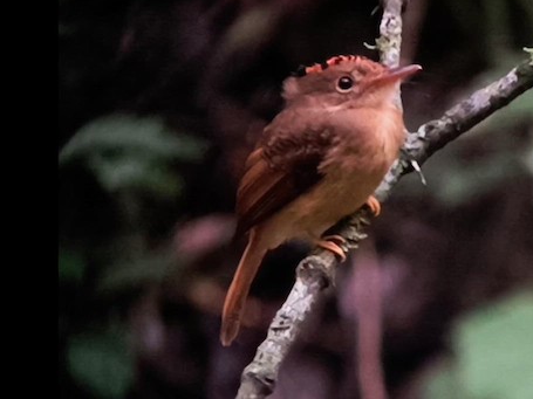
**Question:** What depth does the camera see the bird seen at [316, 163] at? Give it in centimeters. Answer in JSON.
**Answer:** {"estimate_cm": 76.3}

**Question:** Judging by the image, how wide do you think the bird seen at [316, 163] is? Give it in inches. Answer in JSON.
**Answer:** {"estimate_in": 2.3}

